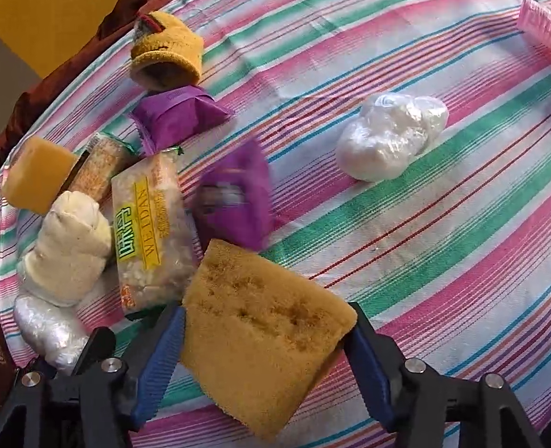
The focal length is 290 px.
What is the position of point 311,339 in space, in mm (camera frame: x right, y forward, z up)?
(13, 99, -42)

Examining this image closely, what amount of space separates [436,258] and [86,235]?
19.3 centimetres

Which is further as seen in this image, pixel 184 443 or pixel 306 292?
pixel 184 443

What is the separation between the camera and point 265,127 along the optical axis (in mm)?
179

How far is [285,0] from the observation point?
0.704 ft

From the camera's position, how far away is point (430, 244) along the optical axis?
13.1 centimetres

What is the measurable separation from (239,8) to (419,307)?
0.950ft

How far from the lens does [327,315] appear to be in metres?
0.10

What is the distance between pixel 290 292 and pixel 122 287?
10.5 cm

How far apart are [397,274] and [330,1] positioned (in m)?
0.23

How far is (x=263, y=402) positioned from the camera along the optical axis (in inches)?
3.79

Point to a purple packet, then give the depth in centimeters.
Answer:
(237, 201), 12.4 centimeters

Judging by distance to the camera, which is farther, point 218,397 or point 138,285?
point 138,285

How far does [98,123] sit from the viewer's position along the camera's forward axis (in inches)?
9.26

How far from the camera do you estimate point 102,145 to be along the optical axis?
0.20 m

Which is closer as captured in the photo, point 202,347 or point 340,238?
point 202,347

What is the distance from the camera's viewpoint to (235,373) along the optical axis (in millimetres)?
103

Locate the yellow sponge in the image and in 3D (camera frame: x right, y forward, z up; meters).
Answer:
(263, 337), at (-0.004, 0.104, -0.042)

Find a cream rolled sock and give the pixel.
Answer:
(70,255)

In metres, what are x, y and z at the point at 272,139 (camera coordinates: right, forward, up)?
(-0.002, 0.176, 0.052)
